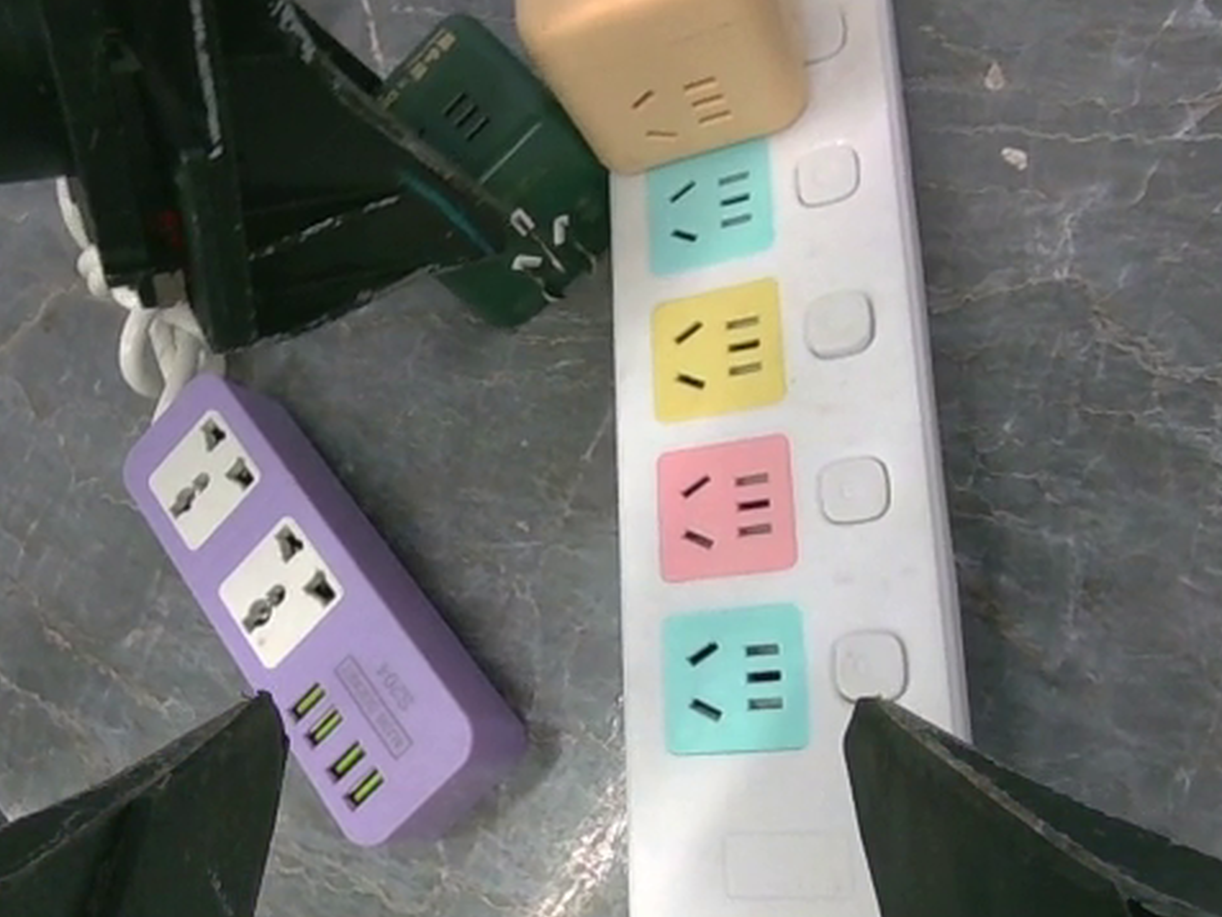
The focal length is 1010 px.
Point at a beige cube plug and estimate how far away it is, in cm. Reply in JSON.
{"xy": [671, 65], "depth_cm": 23.2}
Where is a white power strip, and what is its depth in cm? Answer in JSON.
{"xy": [791, 597], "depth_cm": 23.3}
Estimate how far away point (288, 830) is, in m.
0.316
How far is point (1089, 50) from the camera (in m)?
0.260
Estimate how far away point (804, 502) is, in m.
0.237
